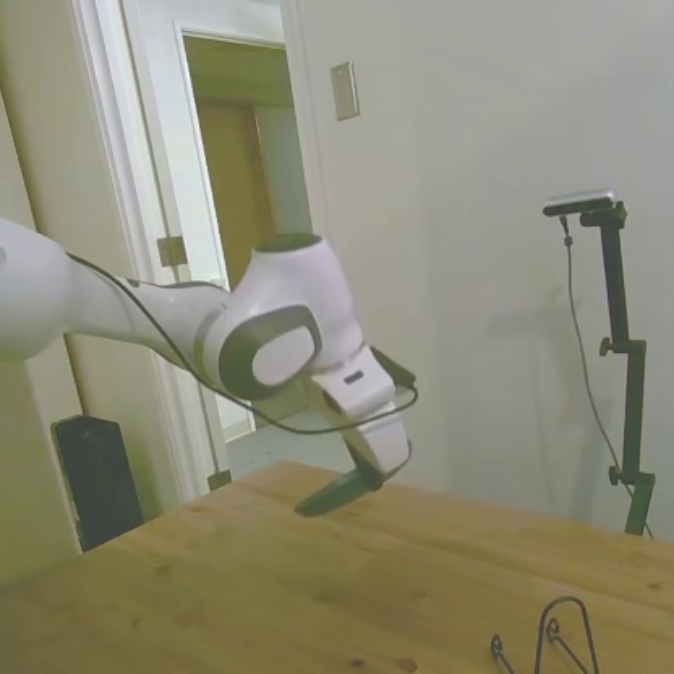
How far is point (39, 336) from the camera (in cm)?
46.2
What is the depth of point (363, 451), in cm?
70.9
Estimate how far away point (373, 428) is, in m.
0.661
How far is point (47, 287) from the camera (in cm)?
45.3
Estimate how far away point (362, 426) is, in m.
0.659
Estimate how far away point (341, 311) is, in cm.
64.1
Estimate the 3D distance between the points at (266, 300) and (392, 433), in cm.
19.2
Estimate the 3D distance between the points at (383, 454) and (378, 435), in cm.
2.4
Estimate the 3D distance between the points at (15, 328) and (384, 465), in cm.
37.3
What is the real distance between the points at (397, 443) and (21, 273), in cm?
38.4
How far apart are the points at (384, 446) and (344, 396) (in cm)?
6.9
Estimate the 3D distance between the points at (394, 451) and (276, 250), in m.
0.240
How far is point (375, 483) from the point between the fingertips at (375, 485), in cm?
1.5
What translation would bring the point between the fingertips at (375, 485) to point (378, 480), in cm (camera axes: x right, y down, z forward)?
0.4, -0.8, -1.4
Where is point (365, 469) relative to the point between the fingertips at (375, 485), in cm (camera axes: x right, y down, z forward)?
-1.2, -2.6, -4.2
